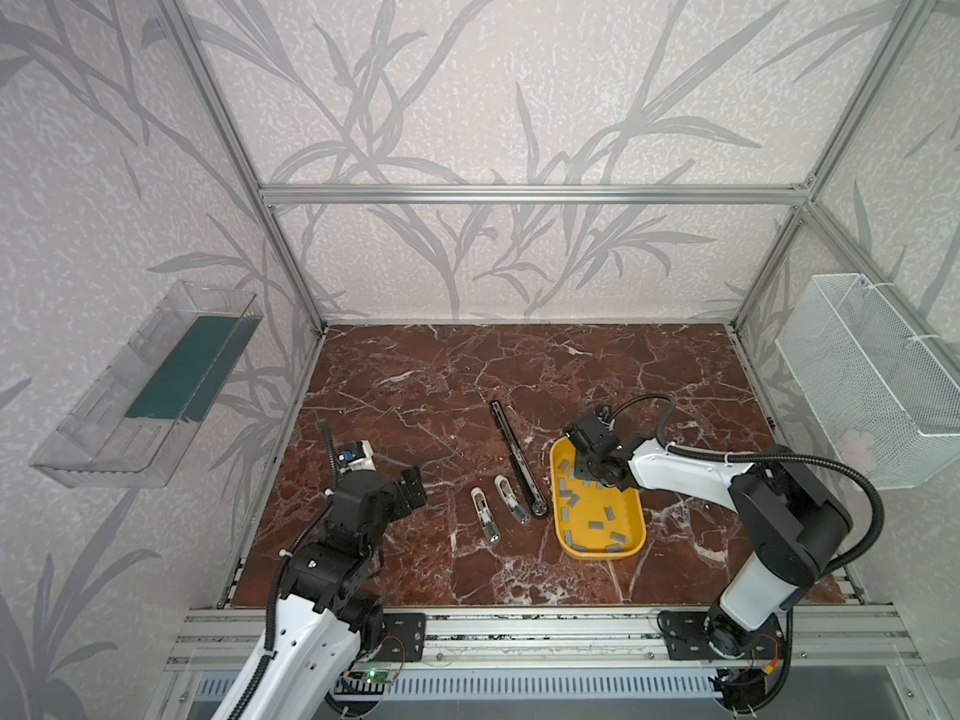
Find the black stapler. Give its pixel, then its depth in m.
(525, 477), 0.917 m
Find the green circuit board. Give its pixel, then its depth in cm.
(375, 674), 72.4 cm
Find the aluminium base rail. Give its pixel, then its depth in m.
(199, 639), 0.767 m
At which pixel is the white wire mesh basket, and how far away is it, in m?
(887, 428), 0.774 m
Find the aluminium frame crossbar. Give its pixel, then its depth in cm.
(268, 194), 95.1 cm
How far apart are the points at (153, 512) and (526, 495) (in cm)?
64.2
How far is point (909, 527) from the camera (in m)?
0.76
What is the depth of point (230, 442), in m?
0.91
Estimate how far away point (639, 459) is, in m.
0.64
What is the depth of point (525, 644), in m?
0.76
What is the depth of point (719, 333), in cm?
123.0
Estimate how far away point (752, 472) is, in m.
0.52
